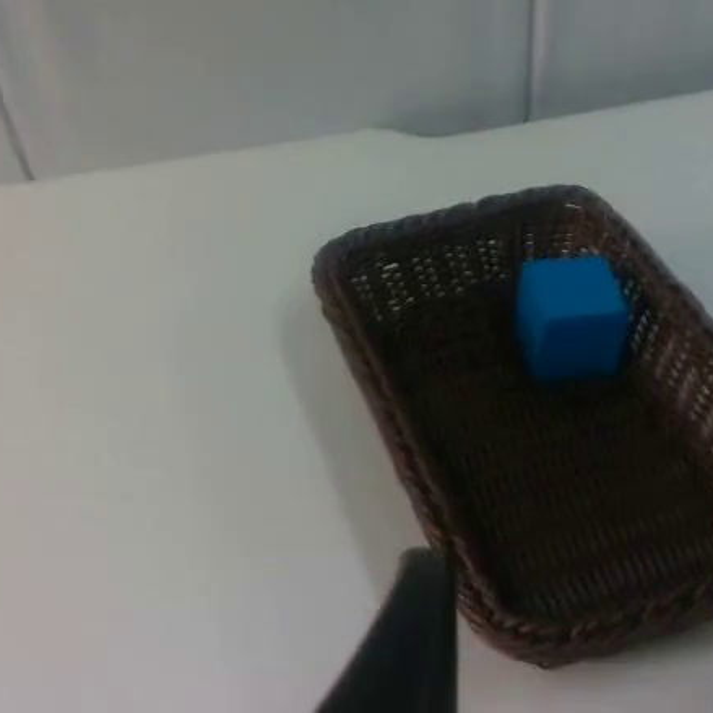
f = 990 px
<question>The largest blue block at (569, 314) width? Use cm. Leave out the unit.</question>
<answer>6.9</answer>
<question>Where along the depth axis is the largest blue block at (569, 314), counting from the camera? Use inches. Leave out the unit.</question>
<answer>21.3</answer>
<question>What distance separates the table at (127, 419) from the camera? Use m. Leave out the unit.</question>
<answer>0.577</answer>
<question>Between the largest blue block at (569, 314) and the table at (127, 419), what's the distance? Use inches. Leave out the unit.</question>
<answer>10.2</answer>
